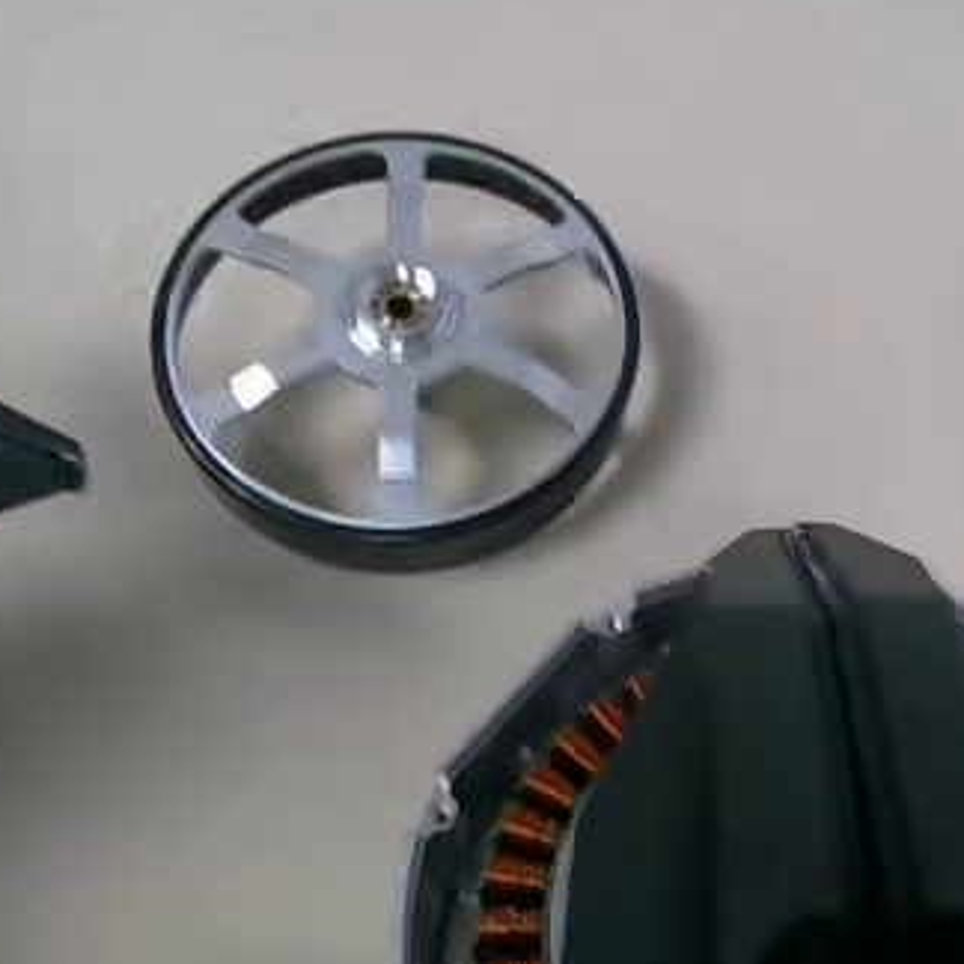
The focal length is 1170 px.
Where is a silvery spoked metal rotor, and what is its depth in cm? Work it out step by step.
Location: (403, 319)
Endpoints: (153, 351), (638, 351)
Size in the image = 638 - 153 = 485 px
True size ~ 8.1 cm
Depth = focal length * true size / size in the image = 1170 * 8.1 / 485 = 19.5 cm
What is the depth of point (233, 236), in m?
0.202
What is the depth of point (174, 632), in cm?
18.9
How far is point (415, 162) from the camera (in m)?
0.213
